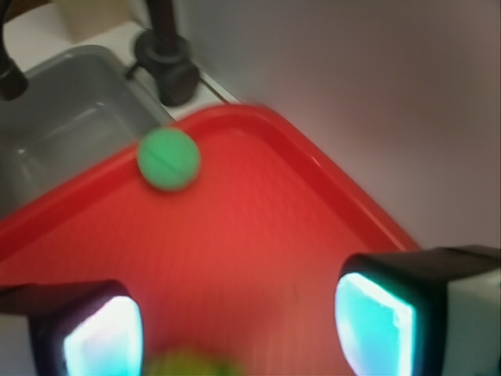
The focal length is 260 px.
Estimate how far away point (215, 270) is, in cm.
15.8
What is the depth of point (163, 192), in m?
0.18
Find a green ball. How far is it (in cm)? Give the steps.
Location: (168, 160)
Opposite edges: (145, 136), (191, 181)
Size in the image = √((191 - 145)² + (181 - 136)²) = 64 px
Actual size ≈ 4.1 cm
Distance from the camera = focal length · actual size / size in the image = 260 · 4.1 / 64 = 16.7 cm
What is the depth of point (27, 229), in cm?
15.6
